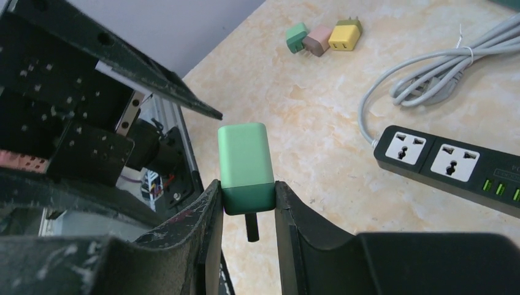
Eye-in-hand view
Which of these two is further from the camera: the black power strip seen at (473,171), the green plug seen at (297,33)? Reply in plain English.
For the black power strip seen at (473,171) versus the green plug seen at (297,33), the deeper object is the green plug.
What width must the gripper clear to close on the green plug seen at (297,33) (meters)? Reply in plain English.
A gripper closing on the green plug seen at (297,33) needs an opening of about 0.041 m.
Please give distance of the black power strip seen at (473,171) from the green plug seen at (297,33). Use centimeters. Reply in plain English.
distance from the black power strip seen at (473,171) to the green plug seen at (297,33) is roughly 36.6 cm
